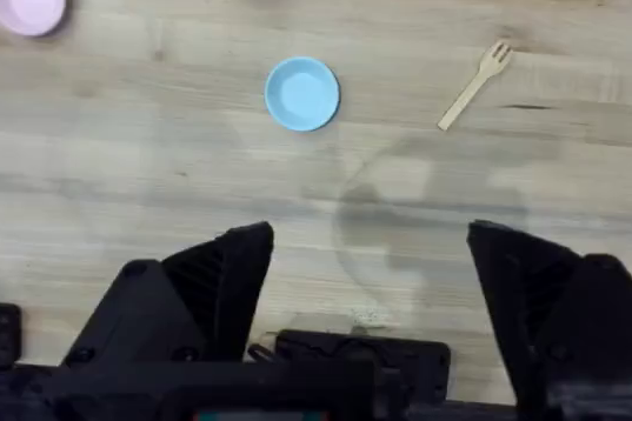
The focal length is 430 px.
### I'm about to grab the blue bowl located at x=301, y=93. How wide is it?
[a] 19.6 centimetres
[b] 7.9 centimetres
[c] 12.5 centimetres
[b] 7.9 centimetres

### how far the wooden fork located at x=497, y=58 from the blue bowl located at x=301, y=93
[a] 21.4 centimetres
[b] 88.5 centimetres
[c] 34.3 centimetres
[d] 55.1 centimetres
[a] 21.4 centimetres

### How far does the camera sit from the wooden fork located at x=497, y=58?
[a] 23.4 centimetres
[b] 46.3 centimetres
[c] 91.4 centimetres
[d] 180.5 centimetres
[b] 46.3 centimetres

